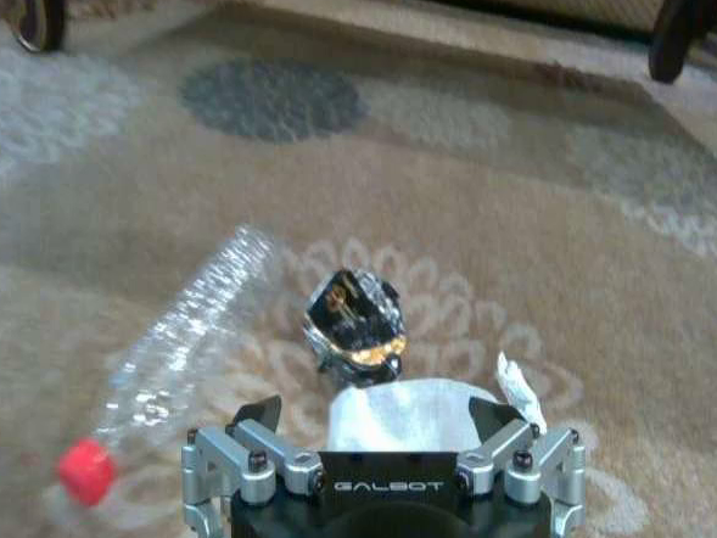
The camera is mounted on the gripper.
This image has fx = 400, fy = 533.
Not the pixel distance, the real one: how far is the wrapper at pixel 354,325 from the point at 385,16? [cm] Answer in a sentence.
The actual distance between the wrapper at pixel 354,325 and the point at 385,16 is close to 121.6 centimetres.
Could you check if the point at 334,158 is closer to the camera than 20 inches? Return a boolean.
False
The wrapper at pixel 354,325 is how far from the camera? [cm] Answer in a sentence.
In camera coordinates, the wrapper at pixel 354,325 has a depth of 35.7 centimetres.
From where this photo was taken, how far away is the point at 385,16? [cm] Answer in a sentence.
Relative to the camera, the point at 385,16 sits at a depth of 135.7 centimetres.
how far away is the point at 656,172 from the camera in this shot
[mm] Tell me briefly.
The depth of the point at 656,172 is 745 millimetres.
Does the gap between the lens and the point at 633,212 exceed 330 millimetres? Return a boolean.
True
